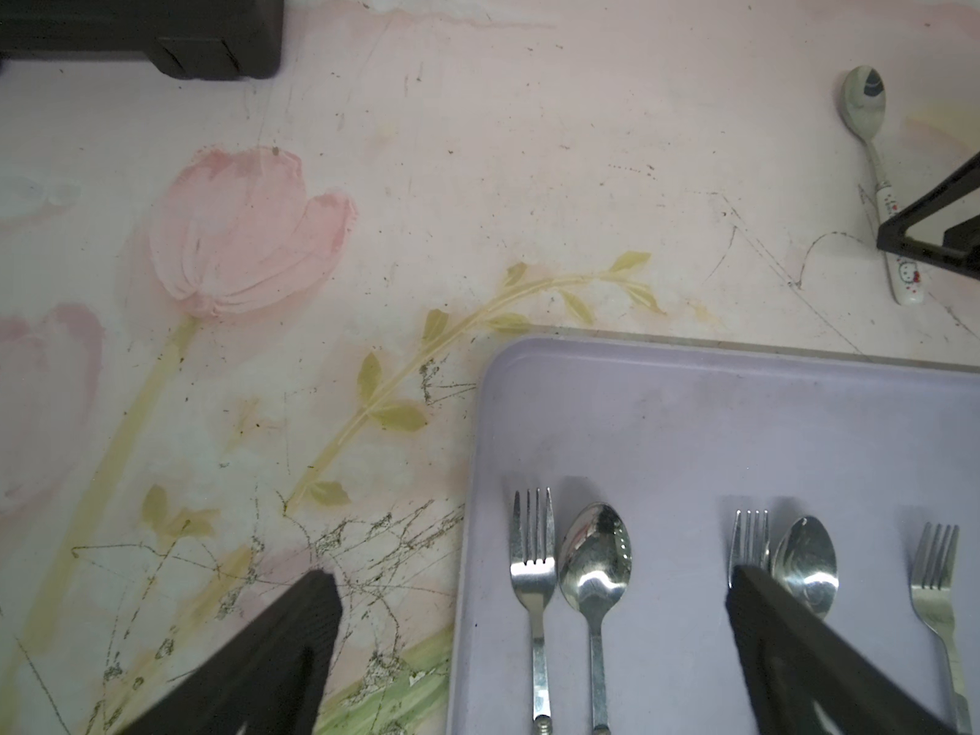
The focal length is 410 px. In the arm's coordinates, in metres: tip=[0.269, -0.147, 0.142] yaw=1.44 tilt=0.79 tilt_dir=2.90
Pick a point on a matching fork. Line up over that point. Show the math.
Matching fork: pixel (530, 531)
Going straight down, the gripper lands at: (509, 544)
Gap right in the image ≈ 0.010 m
Gap up in the image ≈ 0.005 m
Image right, in the arm's axes = (cos(yaw), sin(yaw)) = (cos(1.44), sin(1.44)) = (0.130, 0.991)
Image up, in the arm's axes = (-sin(yaw), cos(yaw)) = (-0.991, 0.130)
Move = gap right · image right + gap up · image up = 0.010 · (0.130, 0.991) + 0.005 · (-0.991, 0.130) = (-0.004, 0.011) m
Goal = tip + move = (0.269, -0.147) + (-0.004, 0.011) = (0.265, -0.136) m
Distance to move = √((-0.004)² + 0.011²) = 0.012 m
Lined up before moving (within 0.02 m)? 0.012 < 0.02, so yes
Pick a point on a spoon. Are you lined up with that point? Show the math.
Spoon: pixel (596, 547)
Going straight down, the gripper lands at: (509, 544)
Gap right in the image ≈ 0.040 m
Gap up in the image ≈ 0.000 m
Image right, in the arm's axes = (cos(yaw), sin(yaw)) = (cos(1.44), sin(1.44)) = (0.130, 0.991)
Image up, in the arm's axes = (-sin(yaw), cos(yaw)) = (-0.991, 0.130)
Move = gap right · image right + gap up · image up = 0.040 · (0.130, 0.991) + 0.000 · (-0.991, 0.130) = (0.005, 0.040) m
Goal = tip + move = (0.269, -0.147) + (0.005, 0.040) = (0.274, -0.107) m
Distance to move = √(0.005² + 0.040²) = 0.040 m
Lined up (within 0.02 m)? 0.040 ≥ 0.02, so no
